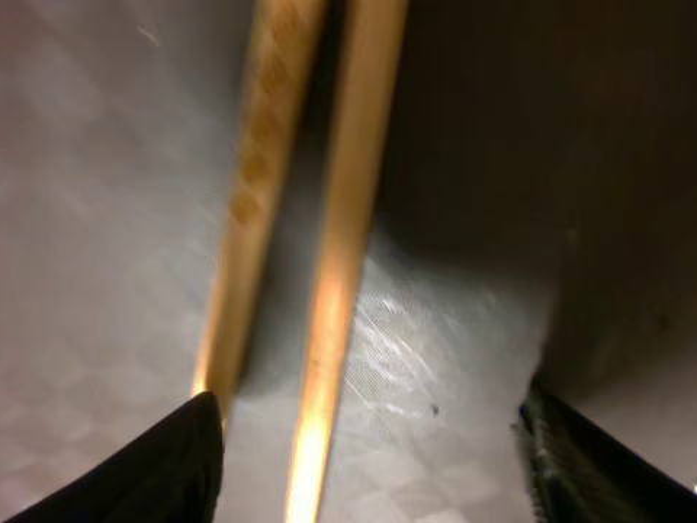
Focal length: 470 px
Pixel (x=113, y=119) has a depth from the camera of 8 centimeters.
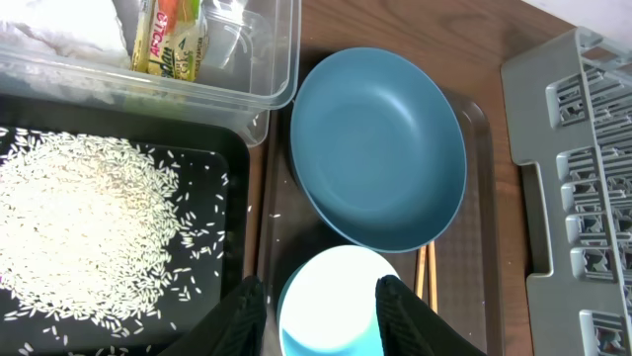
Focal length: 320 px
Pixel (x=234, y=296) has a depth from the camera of 8 centimeters.
